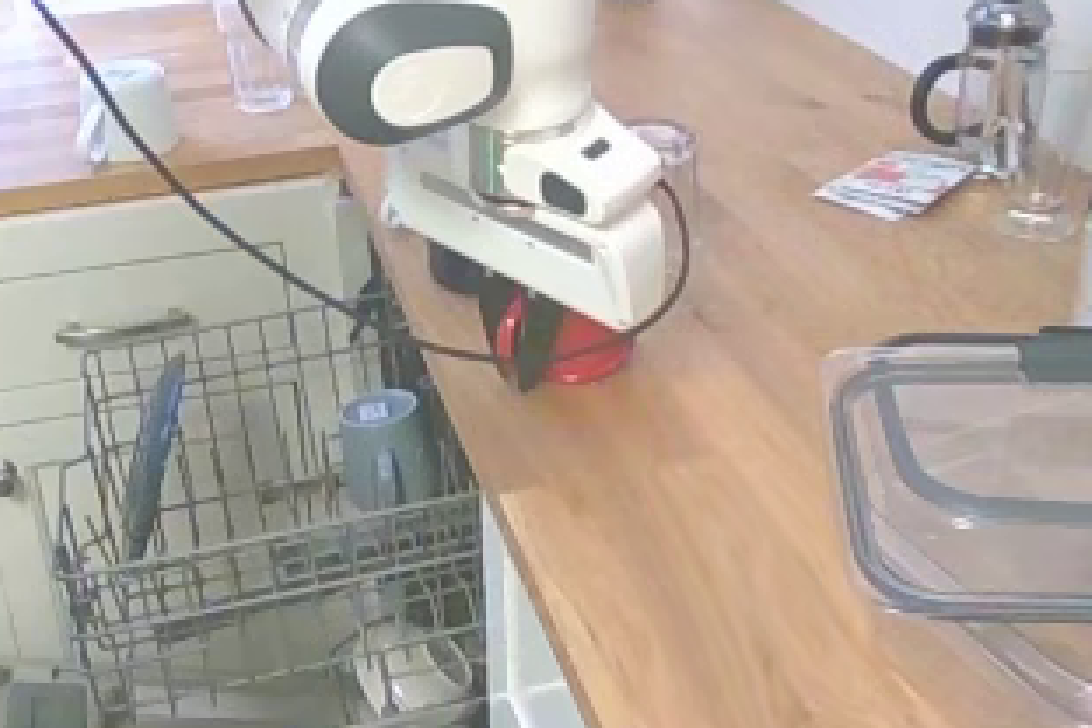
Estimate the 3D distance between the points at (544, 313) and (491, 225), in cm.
6.9
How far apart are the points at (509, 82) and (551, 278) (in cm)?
14.8
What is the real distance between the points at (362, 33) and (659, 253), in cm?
23.1
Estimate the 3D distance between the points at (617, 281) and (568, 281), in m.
0.044
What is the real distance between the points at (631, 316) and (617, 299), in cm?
1.3
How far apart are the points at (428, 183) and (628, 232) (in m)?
0.157
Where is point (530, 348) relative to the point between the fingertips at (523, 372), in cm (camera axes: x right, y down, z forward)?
0.2, -2.1, -3.5
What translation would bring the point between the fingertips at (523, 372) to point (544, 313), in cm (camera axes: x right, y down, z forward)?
1.0, -4.5, -5.3
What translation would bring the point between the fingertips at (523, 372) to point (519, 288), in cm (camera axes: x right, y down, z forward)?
-0.6, -6.1, -5.4
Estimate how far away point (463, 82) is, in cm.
73.4
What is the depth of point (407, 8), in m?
0.716
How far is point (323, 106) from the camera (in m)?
0.734
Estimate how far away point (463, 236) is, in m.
0.888
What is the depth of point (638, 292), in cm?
80.6
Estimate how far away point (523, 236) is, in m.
0.848
